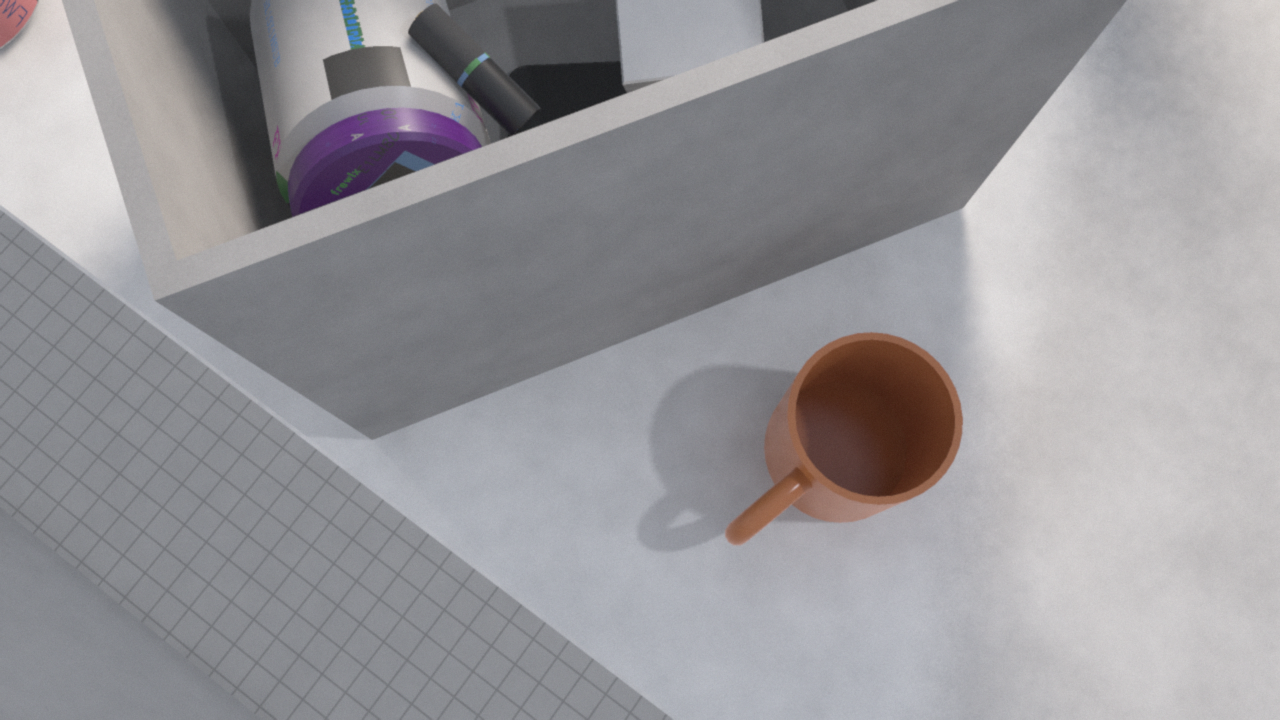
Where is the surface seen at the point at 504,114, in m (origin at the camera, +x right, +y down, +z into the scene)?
(-0.046, -0.084, 0.359)

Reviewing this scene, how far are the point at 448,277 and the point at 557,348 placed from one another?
0.431ft

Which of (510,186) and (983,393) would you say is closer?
(510,186)

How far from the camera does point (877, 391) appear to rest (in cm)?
47.6

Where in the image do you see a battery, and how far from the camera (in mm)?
(473, 69), 355 mm

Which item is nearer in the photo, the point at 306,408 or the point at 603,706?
the point at 306,408

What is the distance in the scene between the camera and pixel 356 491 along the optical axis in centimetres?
123.8

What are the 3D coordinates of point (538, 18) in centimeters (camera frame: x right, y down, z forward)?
(-5.1, -17.1, 52.7)

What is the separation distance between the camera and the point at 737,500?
0.473 m

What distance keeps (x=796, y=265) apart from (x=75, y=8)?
305 millimetres

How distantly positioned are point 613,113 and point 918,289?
260 mm

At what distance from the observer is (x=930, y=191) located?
1.494ft

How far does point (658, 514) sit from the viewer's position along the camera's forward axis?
0.472 metres

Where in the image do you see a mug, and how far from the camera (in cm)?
(857, 433), 47.6 cm

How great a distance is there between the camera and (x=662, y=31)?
17.46 inches

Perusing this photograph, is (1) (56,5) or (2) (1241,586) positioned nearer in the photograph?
(2) (1241,586)

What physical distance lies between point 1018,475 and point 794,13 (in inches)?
9.85

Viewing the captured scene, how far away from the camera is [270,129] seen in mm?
365

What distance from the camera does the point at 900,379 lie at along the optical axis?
44.3cm
